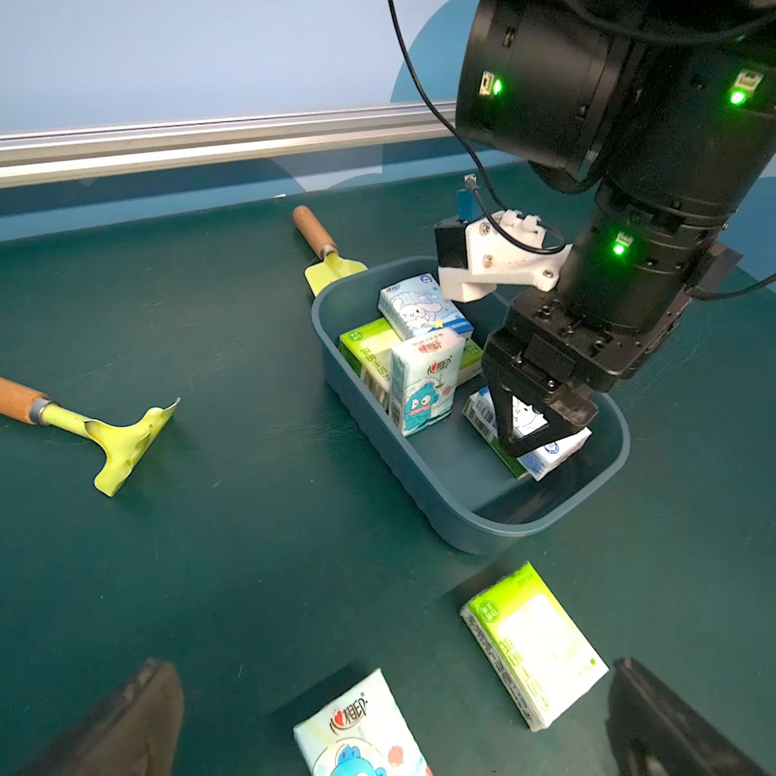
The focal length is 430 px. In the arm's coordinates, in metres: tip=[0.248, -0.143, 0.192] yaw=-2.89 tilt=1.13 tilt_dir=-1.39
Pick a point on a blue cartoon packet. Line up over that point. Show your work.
Blue cartoon packet: pixel (423, 386)
Going straight down, the gripper lands at: (353, 726)
Error right in the image ≈ 0.040 m
Error up in the image ≈ 0.191 m
Image right, in the arm's axes = (cos(yaw), sin(yaw)) = (cos(-2.89), sin(-2.89)) = (-0.969, -0.249)
Image up, in the arm's axes = (-sin(yaw), cos(yaw)) = (0.249, -0.969)
Move = error right × image right + error up × image up = 0.040 × (-0.969, -0.249) + 0.191 × (0.249, -0.969) = (0.009, -0.195) m
Target = tip + move = (0.248, -0.143) + (0.009, -0.195) = (0.257, -0.338) m
Distance to move = √(0.009² + (-0.195)²) = 0.195 m
Already lined up (within 0.02 m)? 0.195 ≥ 0.02, so no
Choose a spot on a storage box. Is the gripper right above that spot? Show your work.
Storage box: pixel (482, 531)
Going straight down, the gripper lands at: (353, 726)
Error right in the image ≈ 0.073 m
Error up in the image ≈ 0.091 m
Image right, in the arm's axes = (cos(yaw), sin(yaw)) = (cos(-2.89), sin(-2.89)) = (-0.969, -0.249)
Image up, in the arm's axes = (-sin(yaw), cos(yaw)) = (0.249, -0.969)
Move = error right × image right + error up × image up = 0.073 × (-0.969, -0.249) + 0.091 × (0.249, -0.969) = (-0.048, -0.106) m
Target = tip + move = (0.248, -0.143) + (-0.048, -0.106) = (0.200, -0.249) m
Distance to move = √((-0.048)² + (-0.106)²) = 0.116 m
Lined up (within 0.02 m)? 0.116 ≥ 0.02, so no
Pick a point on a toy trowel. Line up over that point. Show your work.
Toy trowel: pixel (323, 260)
Going straight down, the gripper lands at: (353, 726)
Error right in the image ≈ -0.049 m
Error up in the image ≈ 0.366 m
Image right, in the arm's axes = (cos(yaw), sin(yaw)) = (cos(-2.89), sin(-2.89)) = (-0.969, -0.249)
Image up, in the arm's axes = (-sin(yaw), cos(yaw)) = (0.249, -0.969)
Move = error right × image right + error up × image up = -0.049 × (-0.969, -0.249) + 0.366 × (0.249, -0.969) = (0.139, -0.342) m
Target = tip + move = (0.248, -0.143) + (0.139, -0.342) = (0.387, -0.485) m
Distance to move = √(0.139² + (-0.342)²) = 0.369 m
Already lined up (within 0.02 m)? 0.369 ≥ 0.02, so no
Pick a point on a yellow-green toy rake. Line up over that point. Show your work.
Yellow-green toy rake: pixel (52, 415)
Going straight down, the gripper lands at: (353, 726)
Error right in the image ≈ -0.214 m
Error up in the image ≈ 0.167 m
Image right, in the arm's axes = (cos(yaw), sin(yaw)) = (cos(-2.89), sin(-2.89)) = (-0.969, -0.249)
Image up, in the arm's axes = (-sin(yaw), cos(yaw)) = (0.249, -0.969)
Move = error right × image right + error up × image up = -0.214 × (-0.969, -0.249) + 0.167 × (0.249, -0.969) = (0.249, -0.109) m
Target = tip + move = (0.248, -0.143) + (0.249, -0.109) = (0.497, -0.252) m
Distance to move = √(0.249² + (-0.109)²) = 0.272 m
Already lined up (within 0.02 m)? 0.272 ≥ 0.02, so no
